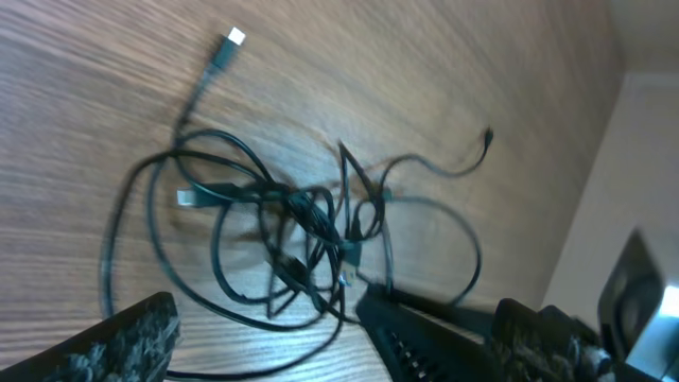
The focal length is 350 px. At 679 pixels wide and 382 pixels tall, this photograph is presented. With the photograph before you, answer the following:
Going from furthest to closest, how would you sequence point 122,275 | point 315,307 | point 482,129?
point 482,129 → point 315,307 → point 122,275

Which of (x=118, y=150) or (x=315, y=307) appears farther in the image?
(x=315, y=307)

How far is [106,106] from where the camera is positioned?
0.535 ft

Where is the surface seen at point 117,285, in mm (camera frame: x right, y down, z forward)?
(-122, 51, 186)

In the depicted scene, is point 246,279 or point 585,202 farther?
point 585,202

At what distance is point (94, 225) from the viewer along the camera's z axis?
17.2 centimetres

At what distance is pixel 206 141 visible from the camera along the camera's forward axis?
0.197 metres

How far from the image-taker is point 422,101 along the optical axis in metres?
0.311

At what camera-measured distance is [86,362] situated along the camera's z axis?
6.2 centimetres

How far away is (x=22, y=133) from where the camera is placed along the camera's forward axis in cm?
14.7

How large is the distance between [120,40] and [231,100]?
60 mm

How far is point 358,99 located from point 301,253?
0.409 feet

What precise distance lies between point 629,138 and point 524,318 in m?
0.816

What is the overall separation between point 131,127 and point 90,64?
0.105 feet

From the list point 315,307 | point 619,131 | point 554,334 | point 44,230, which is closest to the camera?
point 554,334

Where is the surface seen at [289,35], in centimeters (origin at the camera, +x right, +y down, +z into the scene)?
(-3.2, -9.8, 21.4)

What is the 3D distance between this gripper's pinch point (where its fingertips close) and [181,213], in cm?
13.9

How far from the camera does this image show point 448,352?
138 millimetres

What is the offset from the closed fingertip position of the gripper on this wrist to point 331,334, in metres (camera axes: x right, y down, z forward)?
(-0.007, 0.095, 0.215)

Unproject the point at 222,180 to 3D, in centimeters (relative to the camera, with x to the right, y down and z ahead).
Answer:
(-7.2, -0.7, 20.9)

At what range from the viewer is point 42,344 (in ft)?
0.560

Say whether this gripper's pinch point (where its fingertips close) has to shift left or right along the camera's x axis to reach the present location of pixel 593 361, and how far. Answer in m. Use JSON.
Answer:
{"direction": "right", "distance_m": 0.047}

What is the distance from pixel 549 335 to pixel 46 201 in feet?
0.660

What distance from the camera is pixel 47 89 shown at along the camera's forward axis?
0.148 m

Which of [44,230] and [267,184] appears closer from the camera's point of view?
[44,230]

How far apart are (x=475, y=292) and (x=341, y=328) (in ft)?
0.844

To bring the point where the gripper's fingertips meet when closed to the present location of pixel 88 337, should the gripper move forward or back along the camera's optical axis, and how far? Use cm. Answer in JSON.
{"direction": "back", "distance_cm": 2.9}
